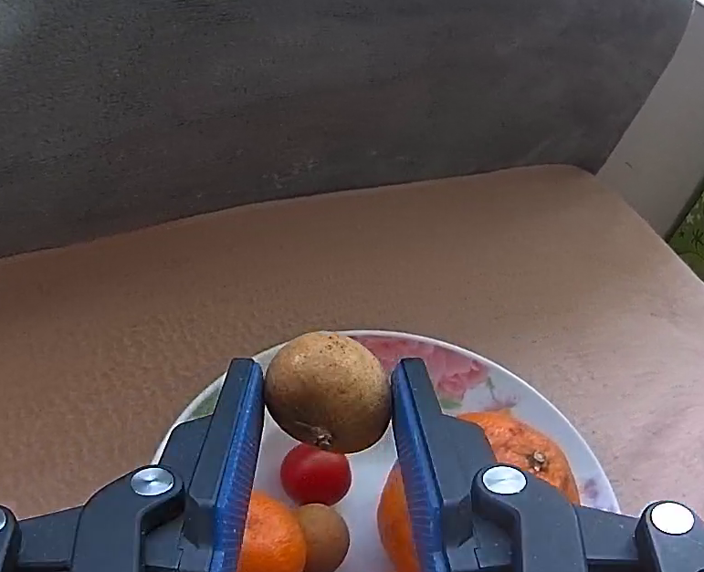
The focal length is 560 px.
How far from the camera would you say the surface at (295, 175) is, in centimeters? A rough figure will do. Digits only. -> 28
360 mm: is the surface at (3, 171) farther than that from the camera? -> no
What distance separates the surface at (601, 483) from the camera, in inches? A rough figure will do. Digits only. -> 8
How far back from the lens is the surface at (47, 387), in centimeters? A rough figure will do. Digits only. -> 20
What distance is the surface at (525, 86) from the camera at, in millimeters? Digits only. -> 324
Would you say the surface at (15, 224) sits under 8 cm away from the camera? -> no
